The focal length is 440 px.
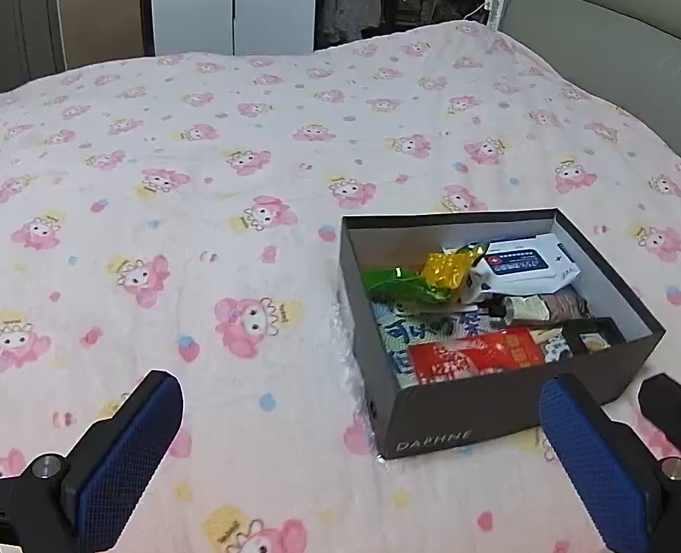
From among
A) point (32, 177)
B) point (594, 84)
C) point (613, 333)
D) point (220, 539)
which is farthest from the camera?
point (594, 84)

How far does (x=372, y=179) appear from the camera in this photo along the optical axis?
2.331ft

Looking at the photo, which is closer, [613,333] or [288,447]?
[288,447]

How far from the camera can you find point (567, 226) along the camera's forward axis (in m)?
0.506

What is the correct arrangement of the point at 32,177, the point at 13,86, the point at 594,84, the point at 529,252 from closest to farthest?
the point at 529,252
the point at 32,177
the point at 594,84
the point at 13,86

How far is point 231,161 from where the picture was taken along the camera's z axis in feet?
2.362

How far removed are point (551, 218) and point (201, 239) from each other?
46.9 centimetres

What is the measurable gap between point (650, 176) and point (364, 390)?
25.97 inches

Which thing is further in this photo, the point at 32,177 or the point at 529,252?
the point at 32,177

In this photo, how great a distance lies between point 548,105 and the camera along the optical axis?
0.857m

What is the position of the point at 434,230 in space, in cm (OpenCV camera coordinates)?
(11.0, -5.3, 50.1)

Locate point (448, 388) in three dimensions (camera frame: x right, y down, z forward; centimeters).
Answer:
(8.0, 8.4, 31.3)

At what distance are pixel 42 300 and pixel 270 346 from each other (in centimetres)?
30.5

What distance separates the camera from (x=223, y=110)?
885 millimetres

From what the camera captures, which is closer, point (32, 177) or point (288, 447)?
point (288, 447)

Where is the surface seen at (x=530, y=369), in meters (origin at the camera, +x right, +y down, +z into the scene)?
(0.150, 0.076, 0.318)

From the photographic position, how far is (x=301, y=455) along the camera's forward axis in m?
0.366

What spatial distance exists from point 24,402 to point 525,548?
509 mm

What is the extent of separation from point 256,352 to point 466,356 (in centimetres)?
21.2

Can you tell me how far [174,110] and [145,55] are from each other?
1219mm

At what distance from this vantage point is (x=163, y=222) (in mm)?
586

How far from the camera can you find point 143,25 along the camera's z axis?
163.0cm

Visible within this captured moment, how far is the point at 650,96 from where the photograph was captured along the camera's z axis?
75.4 centimetres
